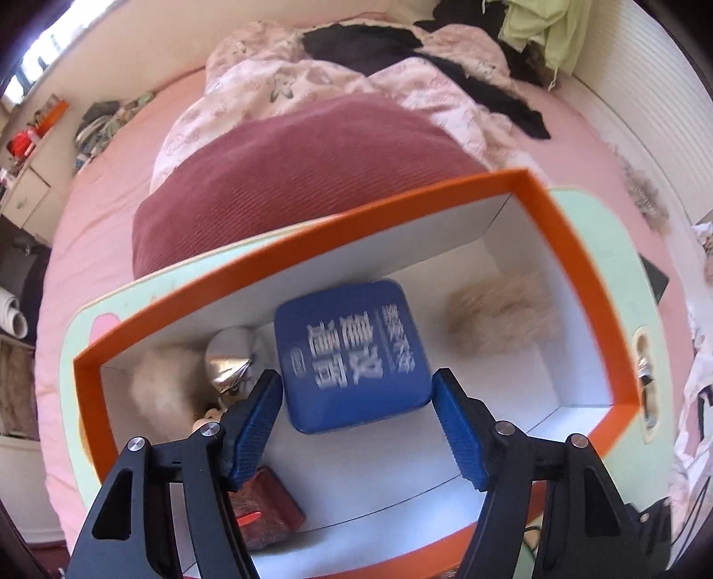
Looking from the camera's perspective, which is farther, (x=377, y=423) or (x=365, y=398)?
(x=377, y=423)

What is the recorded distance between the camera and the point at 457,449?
0.259ft

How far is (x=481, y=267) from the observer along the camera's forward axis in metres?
0.136

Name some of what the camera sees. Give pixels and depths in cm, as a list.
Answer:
- blue tin (351, 356): 10.6 cm
- red packet (267, 512): 9.6 cm
- maroon pillow (289, 187): 17.4 cm
- orange box (311, 236): 8.2 cm

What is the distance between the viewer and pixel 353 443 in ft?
0.388

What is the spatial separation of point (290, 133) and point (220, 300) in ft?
0.522

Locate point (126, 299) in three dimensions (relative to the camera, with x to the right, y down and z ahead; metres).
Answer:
(-0.163, -0.006, 0.146)

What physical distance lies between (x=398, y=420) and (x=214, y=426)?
82mm

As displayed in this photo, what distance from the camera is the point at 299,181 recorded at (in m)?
0.175

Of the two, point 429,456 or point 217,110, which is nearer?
point 429,456

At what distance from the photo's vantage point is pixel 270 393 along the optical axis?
0.095 metres

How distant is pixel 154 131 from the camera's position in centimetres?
52.4

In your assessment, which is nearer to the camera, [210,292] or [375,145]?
[210,292]

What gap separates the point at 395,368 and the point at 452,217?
2.53 inches

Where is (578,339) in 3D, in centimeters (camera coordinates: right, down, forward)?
(9.9, 1.4, 9.5)

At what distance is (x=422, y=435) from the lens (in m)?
0.117

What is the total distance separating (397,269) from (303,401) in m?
0.077

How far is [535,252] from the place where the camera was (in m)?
0.103
